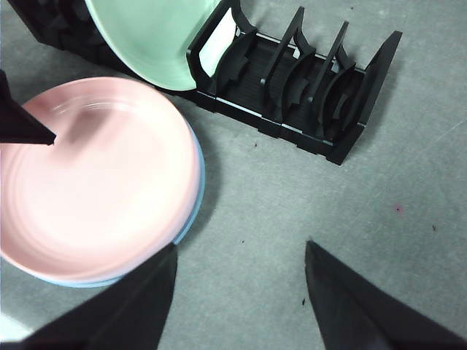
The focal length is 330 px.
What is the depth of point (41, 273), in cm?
27.6
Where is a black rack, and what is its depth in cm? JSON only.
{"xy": [311, 100], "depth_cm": 29.6}
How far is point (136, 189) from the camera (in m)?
0.33
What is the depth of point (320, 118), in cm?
34.2
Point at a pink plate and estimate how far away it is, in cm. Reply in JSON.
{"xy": [95, 202], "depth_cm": 32.9}
